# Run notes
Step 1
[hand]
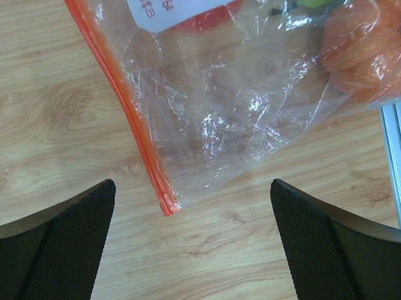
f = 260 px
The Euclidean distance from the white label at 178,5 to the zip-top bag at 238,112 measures nine centimetres.
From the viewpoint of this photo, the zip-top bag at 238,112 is twenty-one centimetres away.
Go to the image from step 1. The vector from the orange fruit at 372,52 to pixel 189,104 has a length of twelve centimetres.
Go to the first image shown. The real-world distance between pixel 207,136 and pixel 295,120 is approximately seven centimetres.
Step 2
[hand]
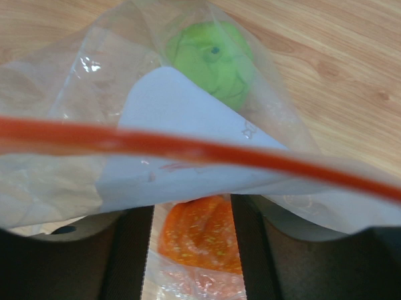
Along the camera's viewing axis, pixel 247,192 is thirteen centimetres out.
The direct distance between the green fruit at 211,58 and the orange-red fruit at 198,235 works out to fourteen centimetres.
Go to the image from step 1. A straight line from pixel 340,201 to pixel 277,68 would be thirteen centimetres long.
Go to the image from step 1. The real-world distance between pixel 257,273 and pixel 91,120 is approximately nineteen centimetres.
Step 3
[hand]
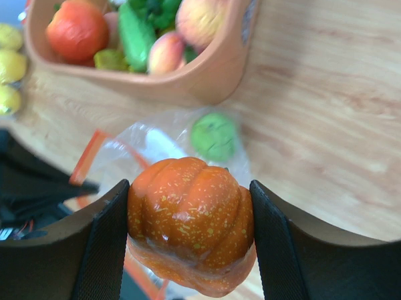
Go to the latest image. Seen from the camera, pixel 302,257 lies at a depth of seven centimetres.
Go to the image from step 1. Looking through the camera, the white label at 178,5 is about fourteen centimetres away.
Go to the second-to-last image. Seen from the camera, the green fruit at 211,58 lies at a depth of twenty centimetres.
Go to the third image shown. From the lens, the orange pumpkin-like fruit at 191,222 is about ten centimetres away.
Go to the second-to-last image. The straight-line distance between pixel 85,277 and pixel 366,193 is twenty-three centimetres.
